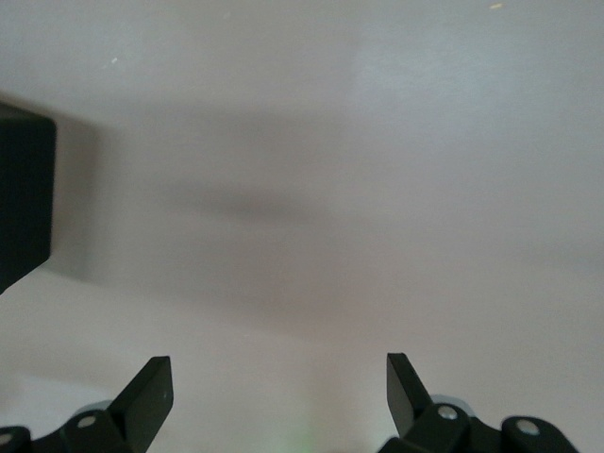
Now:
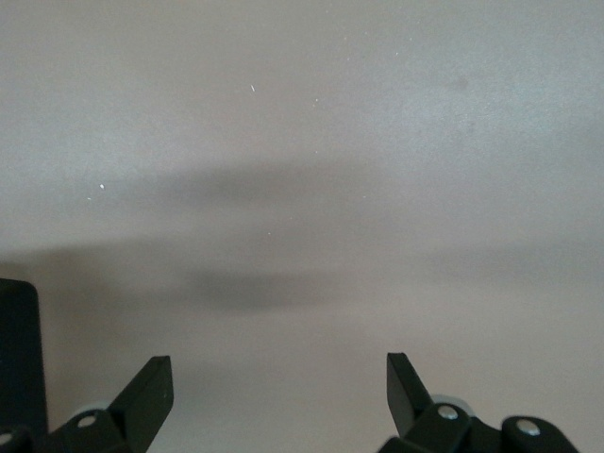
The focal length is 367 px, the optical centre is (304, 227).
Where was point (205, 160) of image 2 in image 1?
[189, 57]
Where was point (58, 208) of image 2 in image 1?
[80, 68]
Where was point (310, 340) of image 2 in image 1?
[238, 194]
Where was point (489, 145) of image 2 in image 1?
[368, 87]
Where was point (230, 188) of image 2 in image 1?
[202, 80]
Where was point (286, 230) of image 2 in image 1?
[234, 116]
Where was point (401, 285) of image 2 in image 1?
[300, 167]
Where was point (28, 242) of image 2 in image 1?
[55, 88]
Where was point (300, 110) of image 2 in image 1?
[256, 37]
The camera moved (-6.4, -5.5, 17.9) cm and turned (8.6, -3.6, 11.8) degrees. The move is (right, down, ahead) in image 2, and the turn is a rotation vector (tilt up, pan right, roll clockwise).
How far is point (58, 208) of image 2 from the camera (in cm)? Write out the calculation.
Same point in image 1: (80, 68)
Lens distortion: small
With the camera's turn undone = (80, 68) rotated by (-8.6, 3.6, -11.8) degrees = (99, 176)
Parallax in x = 99 - 58 = 41 px
Pixels from centre = 99 - 304 = -205 px
Depth = (focal length * move right - pixels from centre * move ahead) / parallax = (367 * (-6.4) - (-205) * 17.9) / 41 = (-2348.8 - (-3669.5)) / 41 = 1320.7 / 41 = 32.2 cm
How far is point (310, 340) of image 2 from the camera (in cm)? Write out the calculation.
Same point in image 1: (238, 194)
Lens distortion: small
With the camera's turn undone = (238, 194) rotated by (-8.6, 3.6, -11.8) degrees = (262, 261)
Parallax in y = 261 - 340 = -79 px
Pixels from centre = 261 - 227 = 34 px
Depth = (focal length * move down - pixels from centre * move ahead) / parallax = (367 * (-5.5) - 34 * 17.9) / (-79) = (-2018.5 - 608.6) / (-79) = -2627.1 / (-79) = 33.3 cm
